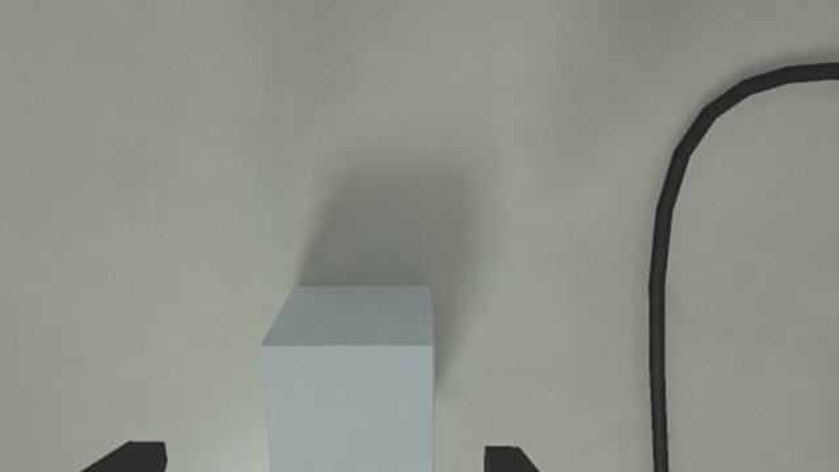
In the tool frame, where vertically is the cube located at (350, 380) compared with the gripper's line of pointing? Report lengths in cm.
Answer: 0.6 up
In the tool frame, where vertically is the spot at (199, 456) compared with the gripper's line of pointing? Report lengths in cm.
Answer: 4.1 down
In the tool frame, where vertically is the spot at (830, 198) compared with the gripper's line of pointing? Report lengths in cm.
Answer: 3.6 up
